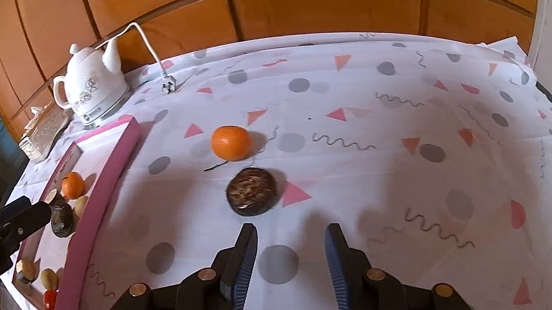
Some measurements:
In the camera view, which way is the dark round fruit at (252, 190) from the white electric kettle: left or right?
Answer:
right
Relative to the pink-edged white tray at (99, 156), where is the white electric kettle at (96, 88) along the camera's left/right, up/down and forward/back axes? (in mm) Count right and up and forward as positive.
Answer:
[-88, 144, 52]
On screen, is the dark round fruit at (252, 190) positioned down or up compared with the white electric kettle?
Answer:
down
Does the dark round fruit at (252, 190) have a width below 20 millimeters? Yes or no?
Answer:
no
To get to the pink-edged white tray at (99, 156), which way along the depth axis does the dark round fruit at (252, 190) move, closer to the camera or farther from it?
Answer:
farther
